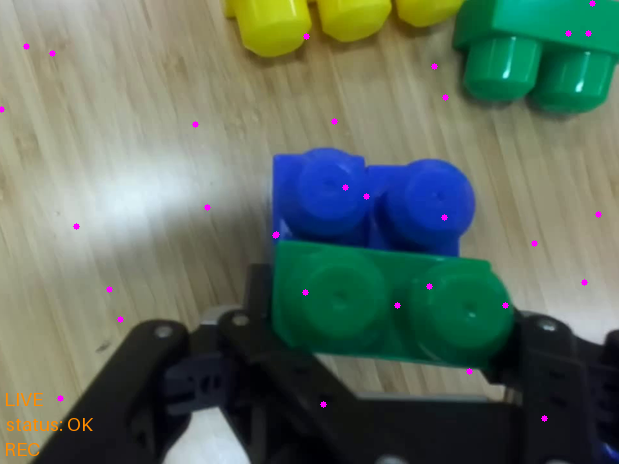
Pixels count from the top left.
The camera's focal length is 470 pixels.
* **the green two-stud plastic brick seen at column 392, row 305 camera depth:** 13.1 cm
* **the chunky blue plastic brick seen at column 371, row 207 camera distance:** 15.2 cm
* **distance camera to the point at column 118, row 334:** 18.7 cm
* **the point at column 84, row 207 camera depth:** 18.3 cm
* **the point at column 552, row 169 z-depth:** 21.8 cm
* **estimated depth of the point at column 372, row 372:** 20.5 cm
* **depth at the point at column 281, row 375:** 9.2 cm
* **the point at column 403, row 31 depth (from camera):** 20.4 cm
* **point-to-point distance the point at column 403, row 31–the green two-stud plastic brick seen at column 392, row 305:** 12.9 cm
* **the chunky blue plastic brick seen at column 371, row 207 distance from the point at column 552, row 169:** 11.2 cm
